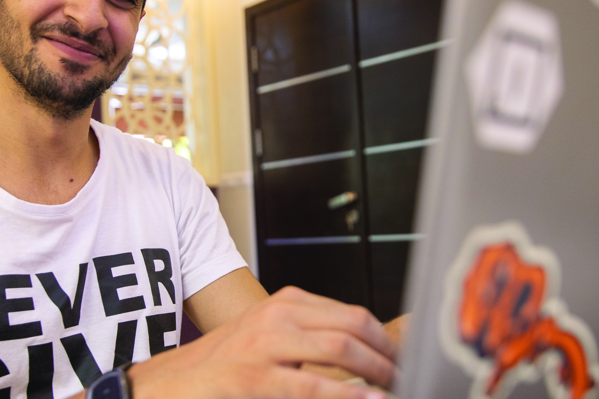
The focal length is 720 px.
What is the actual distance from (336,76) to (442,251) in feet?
13.7

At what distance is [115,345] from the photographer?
40.6 inches

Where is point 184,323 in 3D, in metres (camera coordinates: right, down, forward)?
(-0.28, 0.30, 1.73)

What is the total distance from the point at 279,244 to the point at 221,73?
135 cm

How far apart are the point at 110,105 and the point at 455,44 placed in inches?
188

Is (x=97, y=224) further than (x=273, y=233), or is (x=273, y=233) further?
(x=273, y=233)

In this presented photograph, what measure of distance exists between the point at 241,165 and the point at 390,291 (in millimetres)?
1559

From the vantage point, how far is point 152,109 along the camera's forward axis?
4971 mm

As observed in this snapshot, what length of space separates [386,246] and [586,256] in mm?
3790

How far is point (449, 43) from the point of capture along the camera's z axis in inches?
9.2

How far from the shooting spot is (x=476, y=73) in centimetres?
24

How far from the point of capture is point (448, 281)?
26cm

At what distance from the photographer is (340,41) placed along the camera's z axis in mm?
4319

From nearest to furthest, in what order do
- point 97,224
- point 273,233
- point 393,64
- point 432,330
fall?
point 432,330
point 97,224
point 393,64
point 273,233

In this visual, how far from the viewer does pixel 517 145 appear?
26cm

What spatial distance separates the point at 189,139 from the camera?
16.9 ft

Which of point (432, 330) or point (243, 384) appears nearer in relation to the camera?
point (432, 330)

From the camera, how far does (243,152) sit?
16.5 feet

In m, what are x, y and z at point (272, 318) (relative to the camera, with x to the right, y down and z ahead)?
(-0.02, 0.10, 0.58)

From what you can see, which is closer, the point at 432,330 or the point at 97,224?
the point at 432,330

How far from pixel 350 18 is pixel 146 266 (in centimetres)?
337

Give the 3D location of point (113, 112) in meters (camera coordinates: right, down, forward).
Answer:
(-1.24, -0.58, 4.81)

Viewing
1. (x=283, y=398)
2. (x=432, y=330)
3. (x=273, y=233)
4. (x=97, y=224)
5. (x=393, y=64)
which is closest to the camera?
(x=432, y=330)
